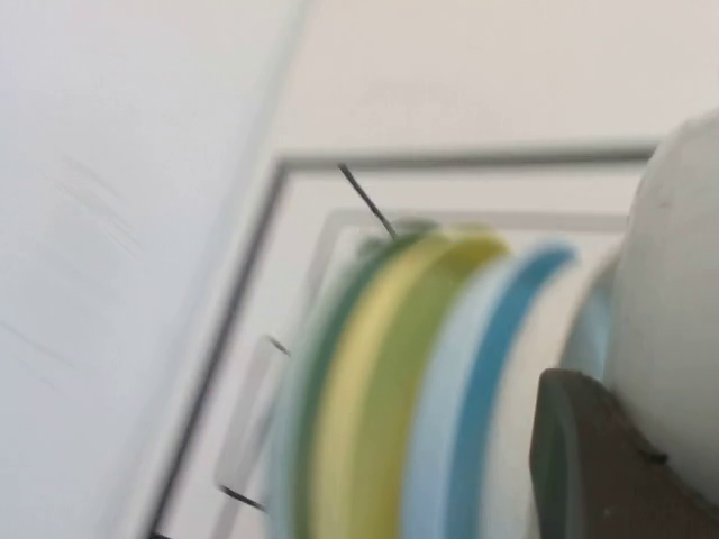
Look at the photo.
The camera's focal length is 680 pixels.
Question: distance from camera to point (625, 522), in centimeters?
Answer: 7.1 centimeters.

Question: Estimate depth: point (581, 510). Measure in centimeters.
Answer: 7.4 centimeters.

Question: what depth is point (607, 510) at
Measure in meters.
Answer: 0.074 meters.

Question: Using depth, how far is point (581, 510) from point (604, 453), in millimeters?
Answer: 15 millimeters.

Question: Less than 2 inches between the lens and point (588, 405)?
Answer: Nope.

